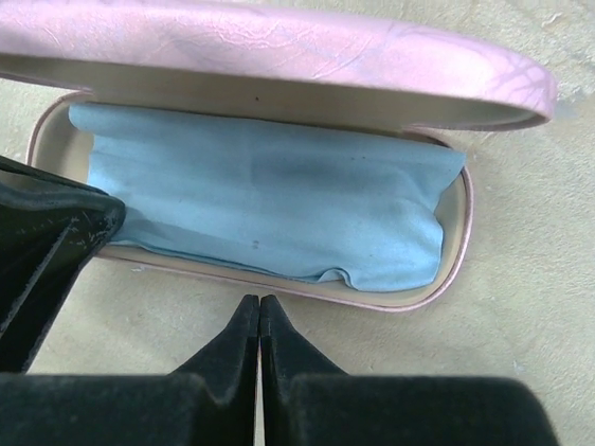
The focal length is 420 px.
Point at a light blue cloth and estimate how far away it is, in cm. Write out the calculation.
Location: (292, 201)
Endpoints: (90, 169), (439, 223)
Apparent span = sqrt((439 - 90)^2 + (223 - 169)^2) = 353 px
Real span ≈ 13.3 cm
Distance from the camera = focal length * real span / apparent span = 420 * 13.3 / 353 = 15.8 cm
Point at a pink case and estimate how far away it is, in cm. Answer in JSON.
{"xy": [313, 68], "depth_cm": 8.0}
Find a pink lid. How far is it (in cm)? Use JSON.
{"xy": [473, 84], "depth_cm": 7.6}
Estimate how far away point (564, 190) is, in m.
0.145
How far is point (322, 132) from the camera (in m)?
0.145
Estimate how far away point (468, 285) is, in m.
0.155
